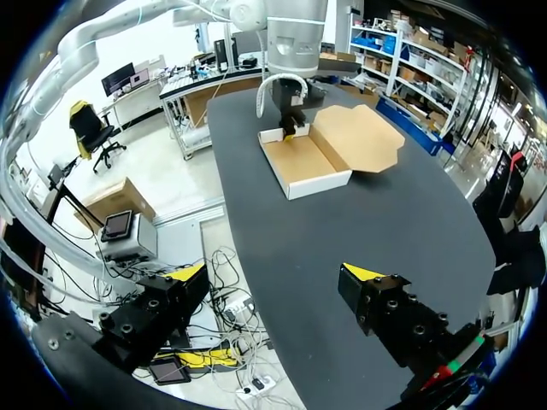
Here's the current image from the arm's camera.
Can you tell if the point at (143, 195) is closer to the camera than the point at (202, 215)?

no

Taking depth into account, what's the distance between the point at (310, 110) and the point at (143, 195) in centimetres? Round it. Tell me briefly.

Estimated: 162 cm.

I need the actual distance from the point at (278, 180) to the point at (419, 122), not the on-screen one. Answer in centimetres. Round it. Tell me briefly.

259 cm

depth from camera for the point at (419, 122)
Answer in centimetres. Round it. Tell me briefly.

It's about 167 cm away.

Based on this photo, what's the distance between the point at (290, 72) and the point at (202, 215) in centimetres? Round it. Tell me briefly.

Approximately 112 cm.

